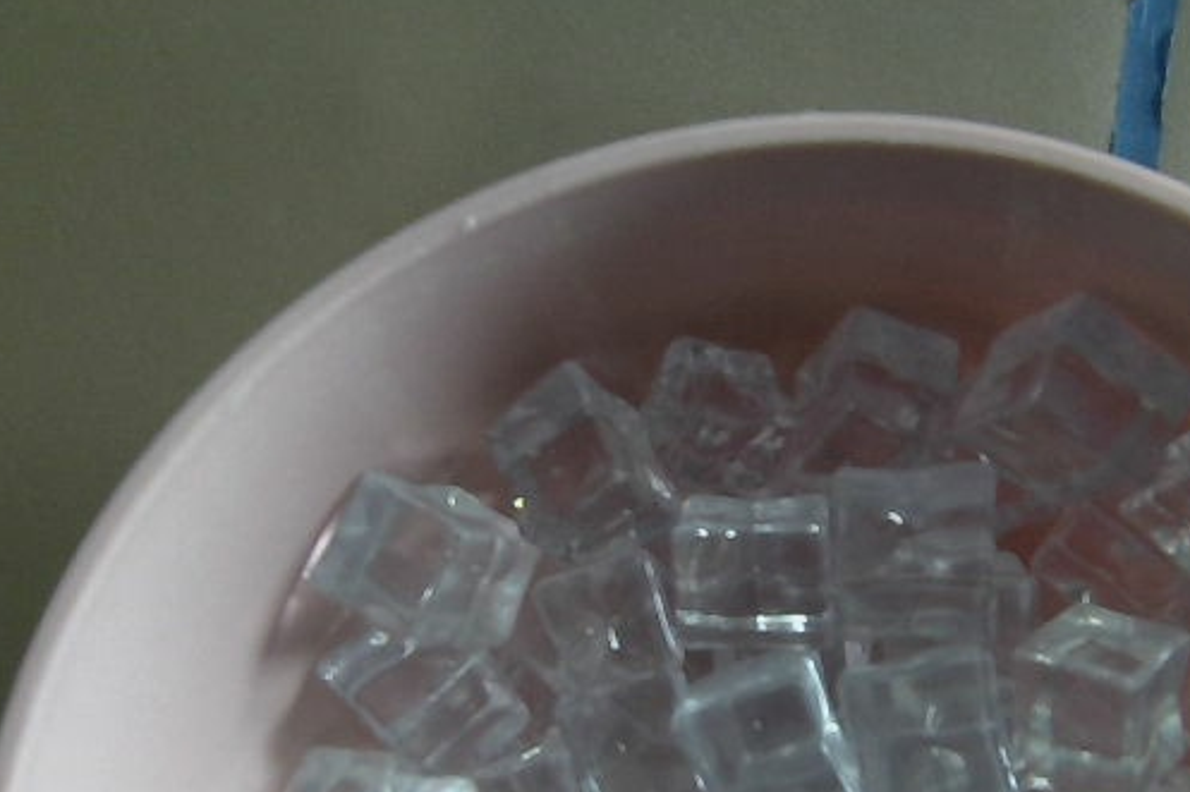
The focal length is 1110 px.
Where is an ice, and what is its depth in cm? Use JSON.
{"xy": [422, 558], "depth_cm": 16.5}
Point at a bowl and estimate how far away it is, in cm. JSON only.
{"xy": [156, 726], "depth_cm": 14.4}
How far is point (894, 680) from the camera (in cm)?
16.6
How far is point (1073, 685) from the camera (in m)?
0.167
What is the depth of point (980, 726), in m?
0.167
